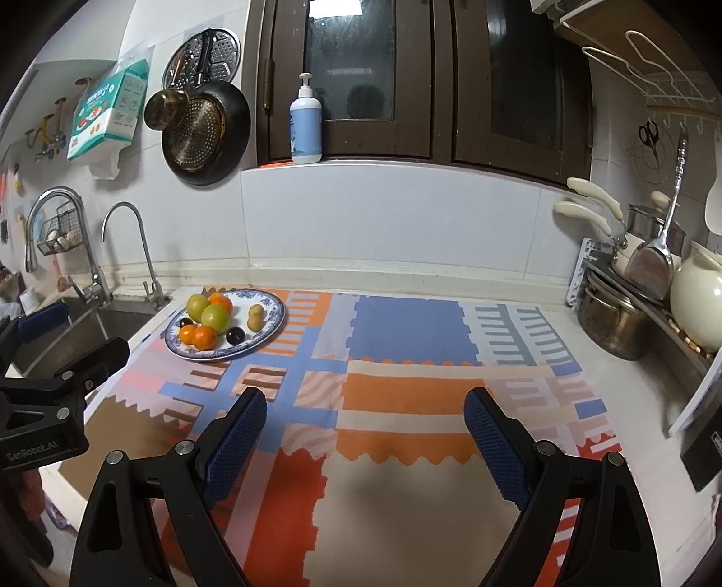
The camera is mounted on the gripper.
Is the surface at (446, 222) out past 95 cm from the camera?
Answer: No
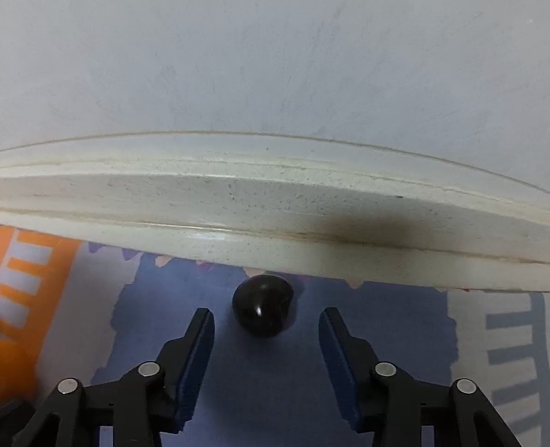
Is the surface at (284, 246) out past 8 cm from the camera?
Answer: Yes
